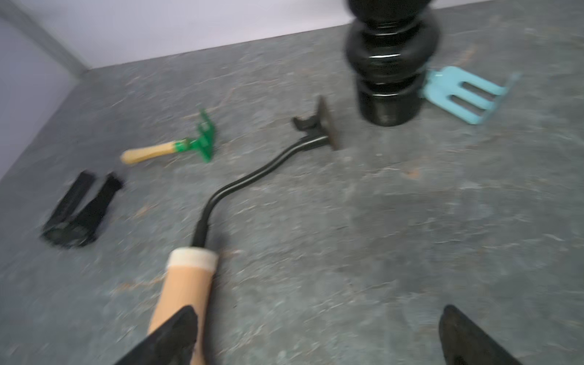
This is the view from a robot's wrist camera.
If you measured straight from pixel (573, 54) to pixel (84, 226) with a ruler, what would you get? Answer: 27.2 inches
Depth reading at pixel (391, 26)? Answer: 8.8 inches
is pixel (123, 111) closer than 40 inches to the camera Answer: Yes
